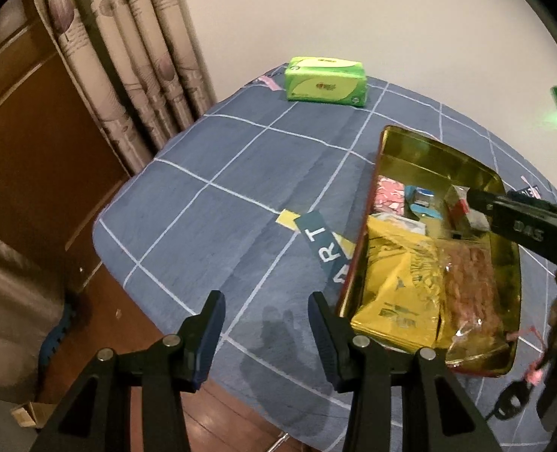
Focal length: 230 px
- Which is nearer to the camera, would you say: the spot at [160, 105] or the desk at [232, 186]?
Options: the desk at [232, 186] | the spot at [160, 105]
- the desk at [232, 186]
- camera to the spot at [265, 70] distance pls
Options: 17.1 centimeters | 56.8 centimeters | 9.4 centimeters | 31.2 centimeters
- 56.8 centimeters
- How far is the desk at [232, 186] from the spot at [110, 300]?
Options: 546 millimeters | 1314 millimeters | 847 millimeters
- 847 millimeters
